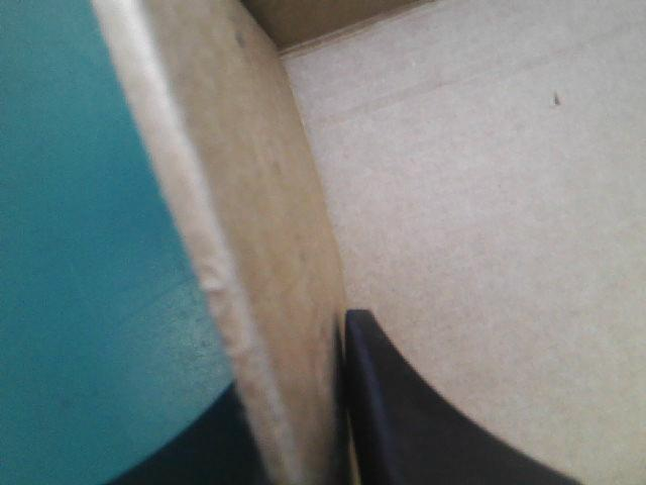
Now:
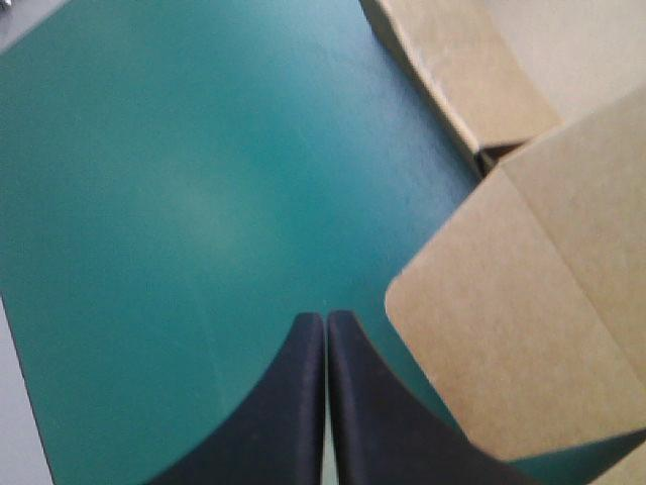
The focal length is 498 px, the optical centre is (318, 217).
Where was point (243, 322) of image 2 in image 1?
out of view
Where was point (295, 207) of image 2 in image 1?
[61, 445]
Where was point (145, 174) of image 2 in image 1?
out of view
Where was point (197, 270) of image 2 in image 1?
out of view
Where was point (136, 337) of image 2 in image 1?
out of view
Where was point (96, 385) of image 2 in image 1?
out of view
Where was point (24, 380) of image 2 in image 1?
out of view
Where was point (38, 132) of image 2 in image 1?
out of view
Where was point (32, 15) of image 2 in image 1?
out of view
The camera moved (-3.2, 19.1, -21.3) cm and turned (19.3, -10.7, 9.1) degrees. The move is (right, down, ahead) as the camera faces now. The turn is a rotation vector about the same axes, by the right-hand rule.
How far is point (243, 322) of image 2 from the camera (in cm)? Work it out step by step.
In image 1: out of view, so can't triangulate
Estimated depth ~ 39.8 cm
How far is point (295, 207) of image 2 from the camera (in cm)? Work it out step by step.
In image 1: (61, 445)
Lens distortion: small
Corrected for the turn = (61, 445) rotated by (-19.3, 10.7, -9.1) degrees = (179, 706)
Shift in y = 706 - 207 = 499 px
Pixels from centre = 706 - 217 = 489 px
Depth = (focal length * move down - pixels from centre * move ahead) / shift = (498 * 19.1 - 489 * (-21.3)) / 499 = (9511.8 - (-10415.7)) / 499 = 19927.5 / 499 = 39.9 cm
